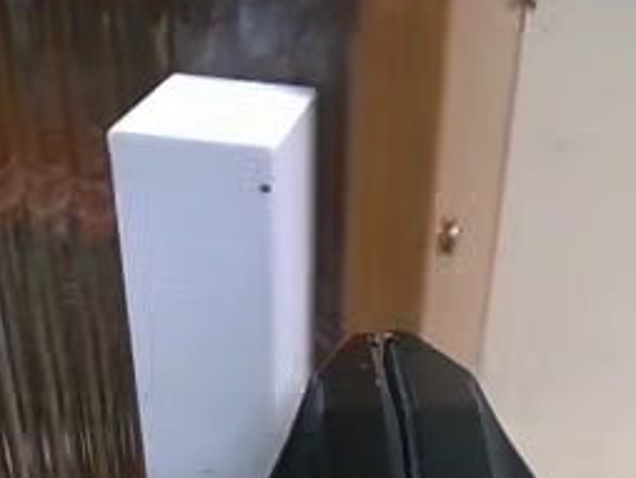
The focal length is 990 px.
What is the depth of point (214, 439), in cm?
10.8
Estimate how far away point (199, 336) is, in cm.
10.1
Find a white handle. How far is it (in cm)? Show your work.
Pixel: (216, 301)
Opposite edges: (126, 301), (311, 304)
Apparent span = sqrt((311 - 126)^2 + (304 - 301)^2) = 185 px
Physical span ≈ 1.9 cm
Depth = focal length * physical span / apparent span = 990 * 1.9 / 185 = 10.2 cm
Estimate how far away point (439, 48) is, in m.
0.09
